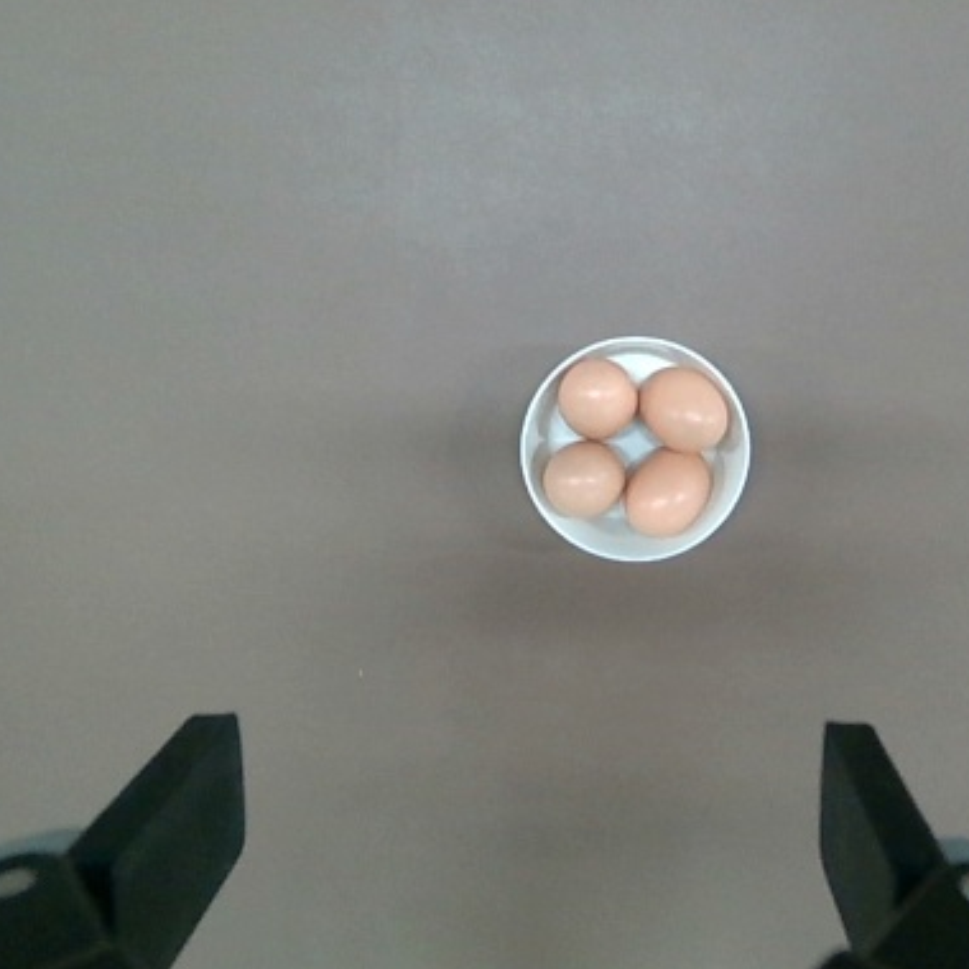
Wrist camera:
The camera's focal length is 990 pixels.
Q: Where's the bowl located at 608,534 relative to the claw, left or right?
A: right
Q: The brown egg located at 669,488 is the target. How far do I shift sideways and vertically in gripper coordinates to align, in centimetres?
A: right: 4.7 and down: 3.6
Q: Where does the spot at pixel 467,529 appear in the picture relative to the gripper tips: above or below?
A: above
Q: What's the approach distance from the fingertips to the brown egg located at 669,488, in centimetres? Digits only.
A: 35.0
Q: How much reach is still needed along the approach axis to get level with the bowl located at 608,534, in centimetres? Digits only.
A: 36.0
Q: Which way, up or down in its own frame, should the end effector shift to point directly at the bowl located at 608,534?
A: down
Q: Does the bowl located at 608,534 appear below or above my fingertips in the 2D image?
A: above
